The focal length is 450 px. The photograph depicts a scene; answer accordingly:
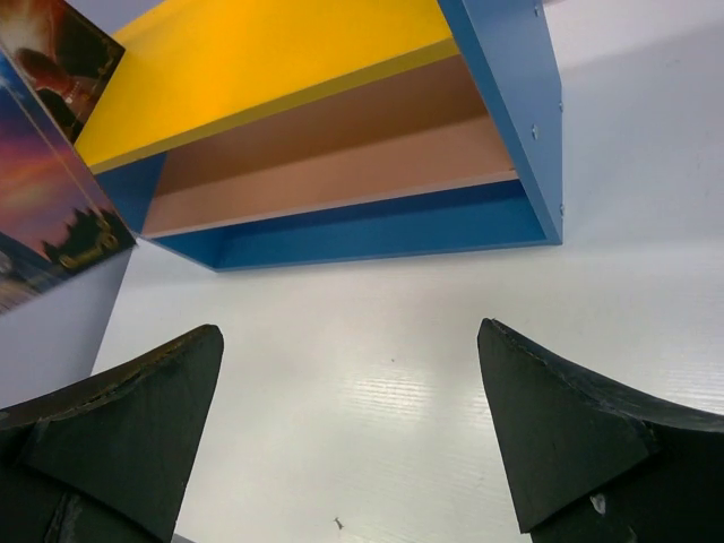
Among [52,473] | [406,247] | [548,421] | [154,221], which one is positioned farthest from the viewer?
[154,221]

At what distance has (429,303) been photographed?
0.482 metres

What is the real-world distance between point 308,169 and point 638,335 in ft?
1.096

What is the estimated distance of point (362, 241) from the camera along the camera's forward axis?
551mm

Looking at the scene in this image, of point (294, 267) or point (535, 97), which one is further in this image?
point (294, 267)

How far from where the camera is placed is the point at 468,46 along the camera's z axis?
0.229 metres

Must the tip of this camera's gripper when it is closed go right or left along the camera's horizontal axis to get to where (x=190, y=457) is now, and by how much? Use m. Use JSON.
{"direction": "left", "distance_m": 0.042}

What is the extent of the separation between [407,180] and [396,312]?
173 mm

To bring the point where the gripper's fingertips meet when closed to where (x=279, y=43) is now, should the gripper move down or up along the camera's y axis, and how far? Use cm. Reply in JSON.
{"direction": "up", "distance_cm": 18.5}

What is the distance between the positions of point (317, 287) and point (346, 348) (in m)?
0.097

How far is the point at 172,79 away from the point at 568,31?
43.8 cm

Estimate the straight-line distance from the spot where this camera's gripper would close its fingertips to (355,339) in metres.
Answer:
0.369

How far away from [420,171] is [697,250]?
0.241 metres

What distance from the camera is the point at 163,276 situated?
76.5cm

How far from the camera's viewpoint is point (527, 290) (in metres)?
0.432

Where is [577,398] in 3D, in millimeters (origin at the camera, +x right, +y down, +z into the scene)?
(39, 23, 82)

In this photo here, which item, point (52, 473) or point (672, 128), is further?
point (672, 128)

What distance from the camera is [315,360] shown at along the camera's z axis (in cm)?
53.3

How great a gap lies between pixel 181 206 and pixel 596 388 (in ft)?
1.790

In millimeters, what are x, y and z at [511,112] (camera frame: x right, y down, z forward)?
(91, -100, 276)

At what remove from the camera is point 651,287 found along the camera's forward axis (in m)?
0.377

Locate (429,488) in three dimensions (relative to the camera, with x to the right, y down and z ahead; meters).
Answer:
(0.060, 0.198, 0.413)

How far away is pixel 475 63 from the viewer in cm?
23.9

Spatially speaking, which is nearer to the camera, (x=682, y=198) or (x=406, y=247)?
(x=682, y=198)

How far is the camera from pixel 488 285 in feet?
1.490

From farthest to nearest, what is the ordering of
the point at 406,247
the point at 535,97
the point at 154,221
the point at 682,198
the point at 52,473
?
the point at 154,221, the point at 406,247, the point at 682,198, the point at 535,97, the point at 52,473

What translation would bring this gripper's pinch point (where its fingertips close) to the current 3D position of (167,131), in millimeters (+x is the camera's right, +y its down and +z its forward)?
(-155, -136, 213)
